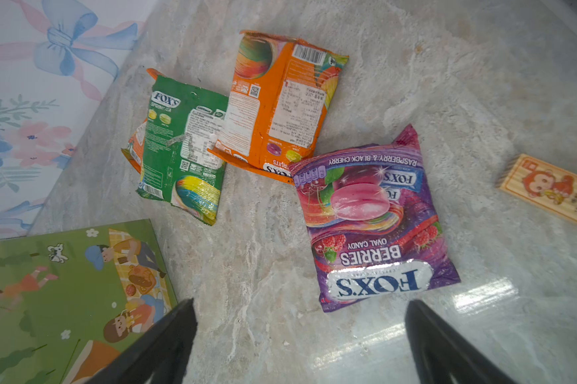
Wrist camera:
Which way, left or right, would the small wooden block located at (547, 186) travel in the picture if someone kicked it straight at the purple packet located at (374, 230)?
Left

To correct an aim that landed on the green packet located at (182, 172) when the purple packet located at (374, 230) was the target, which way in the image should it move, left or right?
Right

If you sort the orange packet located at (286, 72) and the green packet located at (182, 172) by x ascending, which is at index 0, the orange packet located at (286, 72) or the green packet located at (182, 172)?
The green packet

After exchanging the positions of the green packet located at (182, 172) and the small wooden block located at (547, 186), would the camera see the small wooden block located at (547, 186) as the more distant of the two?
Yes

Packing a shelf left to right in the order shown in the photo, does the orange packet located at (286, 72) go in before or after the small wooden block located at (547, 186)?
Before

